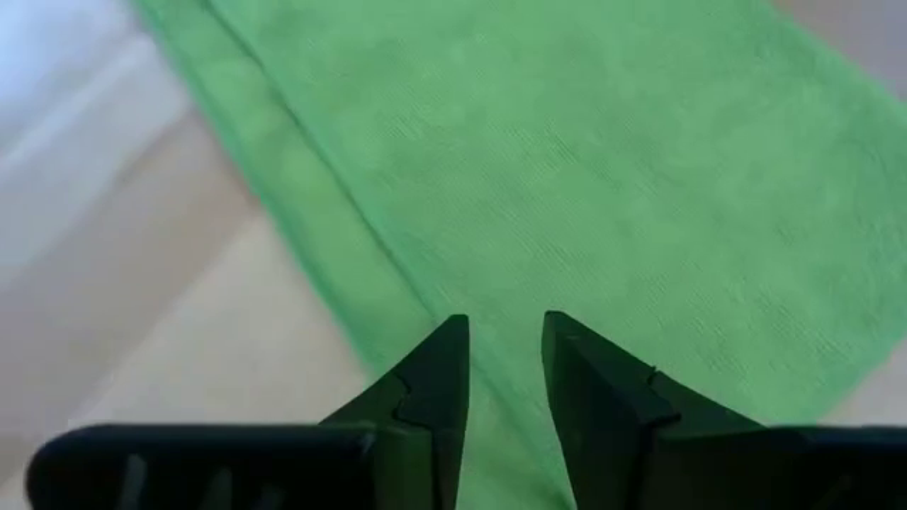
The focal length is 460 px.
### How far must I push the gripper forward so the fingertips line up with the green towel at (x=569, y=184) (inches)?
2.5

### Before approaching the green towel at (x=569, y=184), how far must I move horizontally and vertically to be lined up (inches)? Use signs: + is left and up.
(-1.1, 1.0)

